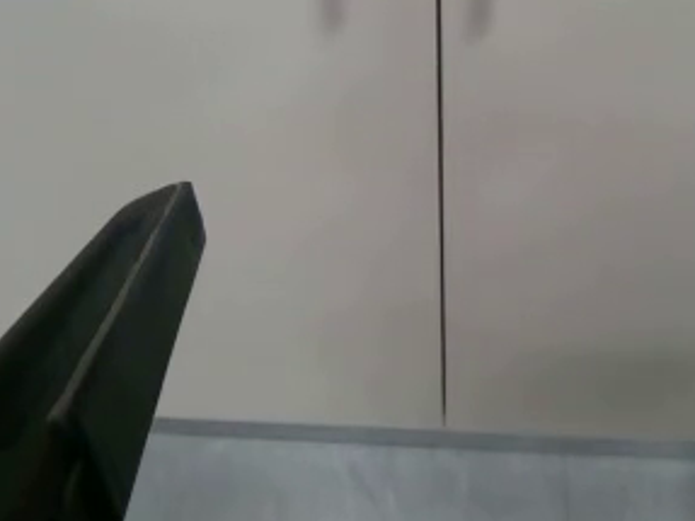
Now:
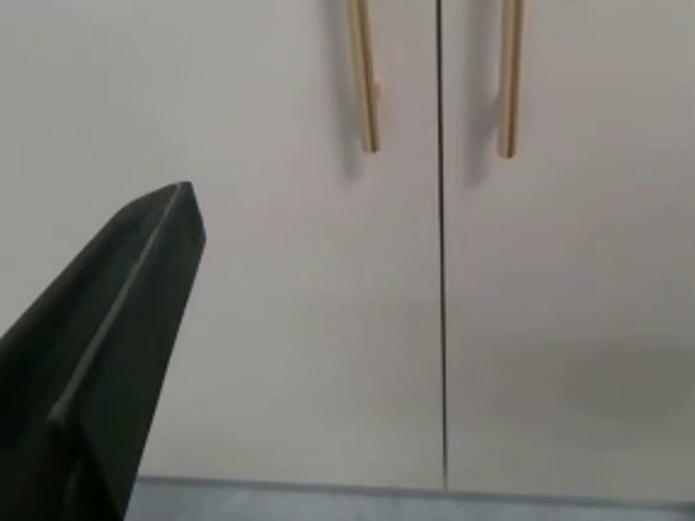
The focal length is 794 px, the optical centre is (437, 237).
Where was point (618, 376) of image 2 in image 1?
[640, 285]
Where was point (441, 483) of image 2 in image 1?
[440, 422]
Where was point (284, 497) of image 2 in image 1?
[268, 448]
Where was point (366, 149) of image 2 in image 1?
out of view
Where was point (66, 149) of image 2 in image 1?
out of view
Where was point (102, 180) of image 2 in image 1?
[45, 34]
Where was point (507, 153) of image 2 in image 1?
out of view
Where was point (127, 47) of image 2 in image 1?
out of view
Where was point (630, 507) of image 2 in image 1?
[647, 457]
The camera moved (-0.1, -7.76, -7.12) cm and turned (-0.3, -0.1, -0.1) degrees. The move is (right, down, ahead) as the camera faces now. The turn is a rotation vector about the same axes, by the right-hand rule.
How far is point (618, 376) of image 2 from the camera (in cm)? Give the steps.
Same point in image 1: (640, 285)
Lens distortion: small
Corrected for the turn = (640, 285) rotated by (0.3, 0.1, 0.1) degrees = (641, 281)
Shift in y = 281 − 376 = -95 px
Pixels from centre = 281 − 237 = 44 px
Depth = (focal length × move down − pixels from centre × move ahead) / shift = (794 × (-7.76) − 44 × (-7.12)) / (-95) = (-6161.44 − (-313.28)) / (-95) = -5848.16 / (-95) = 61.6 cm
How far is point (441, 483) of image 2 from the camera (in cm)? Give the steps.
Same point in image 1: (440, 422)
Lens distortion: small
Corrected for the turn = (440, 422) rotated by (0.3, 0.1, 0.1) degrees = (441, 418)
Shift in y = 418 − 483 = -65 px
Pixels from centre = 418 − 237 = 181 px
Depth = (focal length × move down − pixels from centre × move ahead) / shift = (794 × (-7.76) − 181 × (-7.12)) / (-65) = (-6161.44 − (-1288.72)) / (-65) = -4872.72 / (-65) = 75.0 cm
